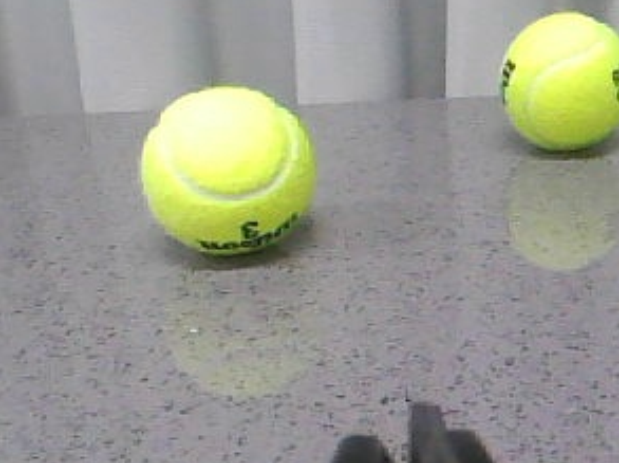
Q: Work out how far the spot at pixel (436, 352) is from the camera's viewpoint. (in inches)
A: Depth: 13.4 inches.
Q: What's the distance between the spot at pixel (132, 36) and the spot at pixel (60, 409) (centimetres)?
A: They're about 37.6 centimetres apart.
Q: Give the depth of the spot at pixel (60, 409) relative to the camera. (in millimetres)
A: Around 337 millimetres.
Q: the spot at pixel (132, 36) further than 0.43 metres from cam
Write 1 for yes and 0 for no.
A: 1
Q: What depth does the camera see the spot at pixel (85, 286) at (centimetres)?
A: 42.8 centimetres or so.
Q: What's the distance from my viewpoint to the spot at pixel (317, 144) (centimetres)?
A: Somewhere near 58.3 centimetres.
